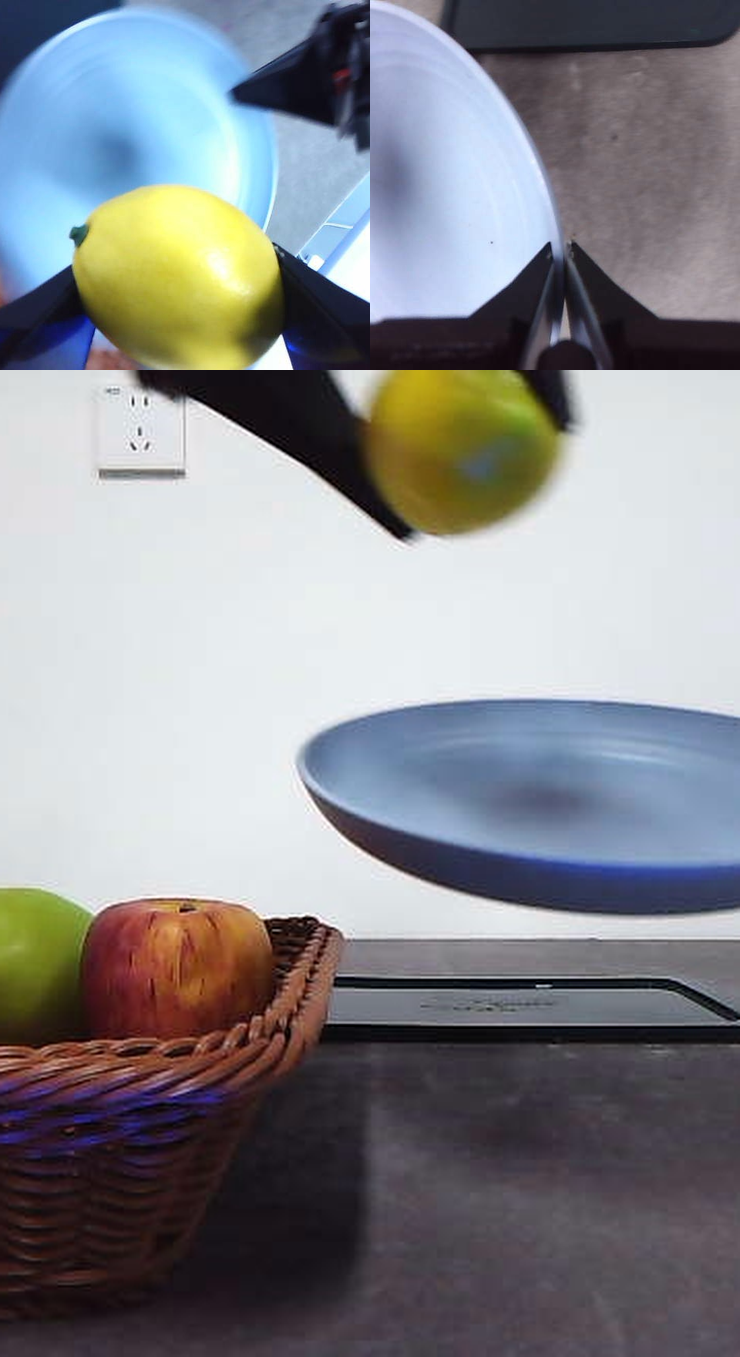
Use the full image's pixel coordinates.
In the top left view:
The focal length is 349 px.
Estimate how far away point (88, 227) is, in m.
0.10
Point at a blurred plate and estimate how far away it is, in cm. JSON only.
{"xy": [127, 139], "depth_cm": 25.0}
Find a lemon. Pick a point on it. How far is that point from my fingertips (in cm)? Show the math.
Where the fingertips would meet: at (185, 256), depth ≈ 13.3 cm
Lemon: at (179, 276), depth ≈ 8.6 cm
Forward = object depth - fingertip depth = 8.6 - 13.3 = -4.7 cm
Right of the fingertips ≈ -0.2 cm
Down from the fingertips ≈ -0.5 cm
Straight-line distance = sqrt(forward^2 + right^2 + down^2) = sqrt((-4.7)^2 + (-0.2)^2 + (-0.5)^2) = 4.7 cm
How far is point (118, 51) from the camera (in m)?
0.23
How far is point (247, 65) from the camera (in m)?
0.42
